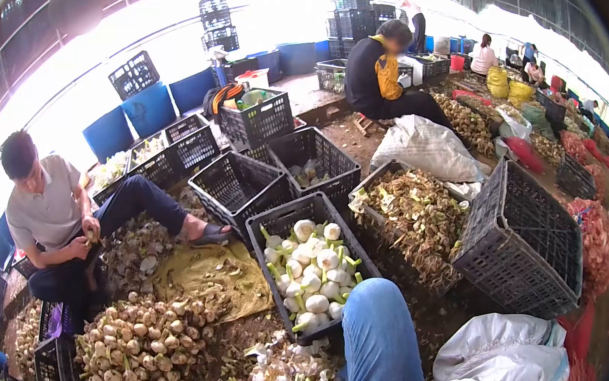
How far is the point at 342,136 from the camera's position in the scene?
1.662m

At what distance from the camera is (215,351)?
2.159 ft

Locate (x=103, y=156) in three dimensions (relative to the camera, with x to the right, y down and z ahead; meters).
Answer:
(-2.469, -0.483, 2.048)

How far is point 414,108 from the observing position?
1.460 meters

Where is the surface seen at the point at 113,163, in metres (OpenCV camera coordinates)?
(-1.325, -0.225, 1.211)

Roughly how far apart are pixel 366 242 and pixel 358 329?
0.464m

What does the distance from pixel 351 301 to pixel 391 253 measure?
14.04 inches

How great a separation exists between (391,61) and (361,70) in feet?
0.689

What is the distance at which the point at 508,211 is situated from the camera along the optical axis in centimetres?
40.0

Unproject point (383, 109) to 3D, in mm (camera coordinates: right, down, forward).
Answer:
(529, -544, 1419)

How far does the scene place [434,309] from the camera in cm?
68.3

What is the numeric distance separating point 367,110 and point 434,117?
0.598m

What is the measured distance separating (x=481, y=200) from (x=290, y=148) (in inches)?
38.63

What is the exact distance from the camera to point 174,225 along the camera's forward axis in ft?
3.502

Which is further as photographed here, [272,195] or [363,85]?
[363,85]

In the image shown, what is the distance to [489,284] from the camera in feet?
1.467

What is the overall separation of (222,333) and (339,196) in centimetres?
74.3

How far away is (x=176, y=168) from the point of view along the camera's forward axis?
4.398ft

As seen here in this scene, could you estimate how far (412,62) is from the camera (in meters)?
2.330
